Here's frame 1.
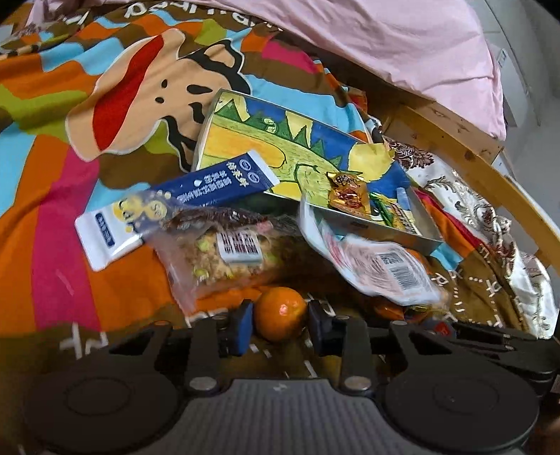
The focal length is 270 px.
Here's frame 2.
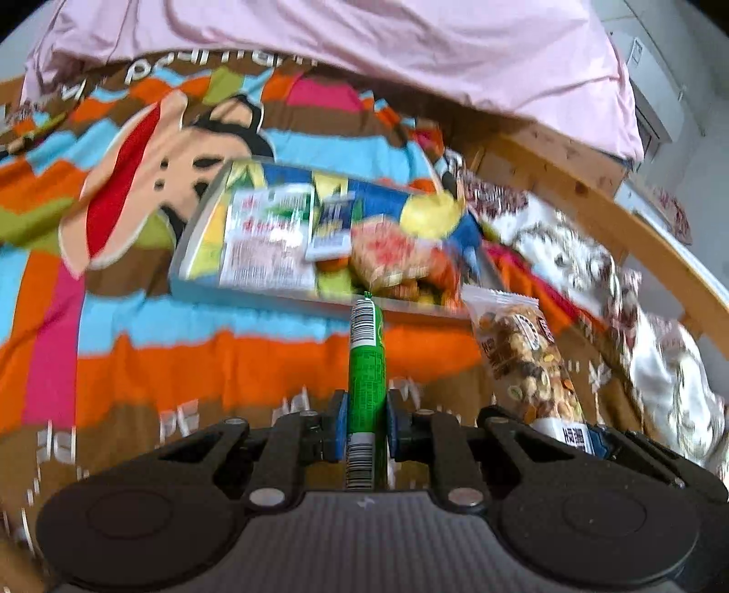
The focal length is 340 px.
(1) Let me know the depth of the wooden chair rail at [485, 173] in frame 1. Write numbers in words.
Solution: forty-seven centimetres
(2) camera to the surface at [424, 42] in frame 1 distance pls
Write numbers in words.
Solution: fifty-three centimetres
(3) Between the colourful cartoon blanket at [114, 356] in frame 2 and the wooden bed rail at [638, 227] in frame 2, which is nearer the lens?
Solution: the colourful cartoon blanket
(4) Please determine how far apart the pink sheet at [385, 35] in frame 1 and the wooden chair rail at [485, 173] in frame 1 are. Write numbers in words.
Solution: forty-four centimetres
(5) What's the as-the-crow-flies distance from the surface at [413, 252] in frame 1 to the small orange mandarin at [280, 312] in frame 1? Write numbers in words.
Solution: twenty-five centimetres
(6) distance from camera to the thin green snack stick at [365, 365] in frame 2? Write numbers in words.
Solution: sixteen centimetres
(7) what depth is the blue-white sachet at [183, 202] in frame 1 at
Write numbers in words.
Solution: nineteen centimetres
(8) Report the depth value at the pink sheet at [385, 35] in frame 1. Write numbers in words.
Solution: fifty-three centimetres
